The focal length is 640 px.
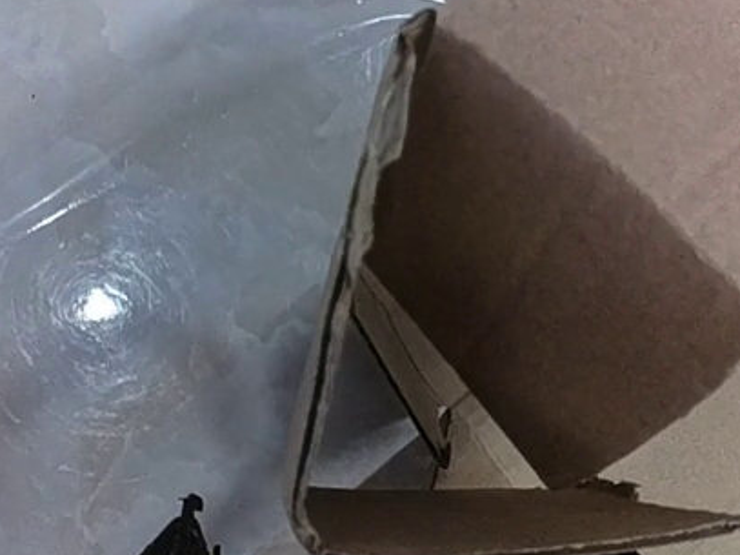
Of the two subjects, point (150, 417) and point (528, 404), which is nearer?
point (528, 404)

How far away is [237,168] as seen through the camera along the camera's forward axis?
6.33 inches

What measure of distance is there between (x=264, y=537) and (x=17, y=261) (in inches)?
3.62

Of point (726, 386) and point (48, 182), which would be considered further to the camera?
point (726, 386)

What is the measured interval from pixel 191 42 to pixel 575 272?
134mm

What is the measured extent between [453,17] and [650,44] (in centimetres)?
2.2

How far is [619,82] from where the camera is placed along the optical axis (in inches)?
2.39

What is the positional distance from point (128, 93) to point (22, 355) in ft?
0.24

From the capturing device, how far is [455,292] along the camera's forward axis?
85 mm

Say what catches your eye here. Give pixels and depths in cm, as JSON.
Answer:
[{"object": "box", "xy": [666, 137], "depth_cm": 5.8}]

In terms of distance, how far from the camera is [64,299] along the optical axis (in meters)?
0.15

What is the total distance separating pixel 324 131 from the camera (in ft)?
0.55

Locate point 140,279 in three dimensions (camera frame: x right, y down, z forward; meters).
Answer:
(-0.056, 0.001, 0.151)

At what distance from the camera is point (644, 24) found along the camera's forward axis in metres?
0.07

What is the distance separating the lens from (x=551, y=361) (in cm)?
7.7

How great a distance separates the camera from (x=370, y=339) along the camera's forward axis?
0.533 feet

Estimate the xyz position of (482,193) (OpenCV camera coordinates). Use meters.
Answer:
(0.013, -0.009, 0.072)
